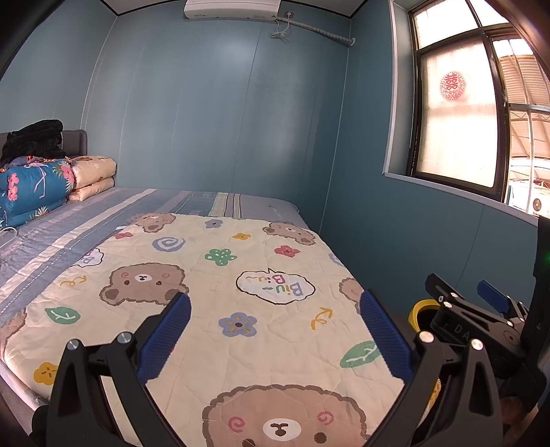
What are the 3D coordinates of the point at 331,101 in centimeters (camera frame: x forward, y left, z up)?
(161.5, -51.8, 121.4)

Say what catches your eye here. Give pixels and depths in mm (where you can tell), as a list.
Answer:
- bear-print quilt (240, 275): 560 mm
- air conditioner (232, 8)

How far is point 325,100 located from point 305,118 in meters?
0.274

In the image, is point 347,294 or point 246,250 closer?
point 347,294

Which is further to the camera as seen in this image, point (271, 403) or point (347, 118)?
point (347, 118)

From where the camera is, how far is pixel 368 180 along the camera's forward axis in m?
1.228

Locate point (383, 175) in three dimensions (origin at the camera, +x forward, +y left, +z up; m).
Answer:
(1.070, -0.626, 0.332)

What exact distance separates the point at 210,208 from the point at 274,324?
1034 millimetres

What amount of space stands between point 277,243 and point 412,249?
611 mm

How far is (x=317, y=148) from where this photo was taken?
1.763 metres

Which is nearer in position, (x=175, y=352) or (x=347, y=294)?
(x=175, y=352)

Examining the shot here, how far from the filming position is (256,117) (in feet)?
5.343

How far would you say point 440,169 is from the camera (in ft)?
2.617

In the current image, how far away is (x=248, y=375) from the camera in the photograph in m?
0.274

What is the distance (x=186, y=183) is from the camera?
1.768 metres

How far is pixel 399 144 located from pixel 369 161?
257mm

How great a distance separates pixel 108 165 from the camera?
142.1 cm

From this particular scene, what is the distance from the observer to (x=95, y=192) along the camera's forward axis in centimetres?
126.5
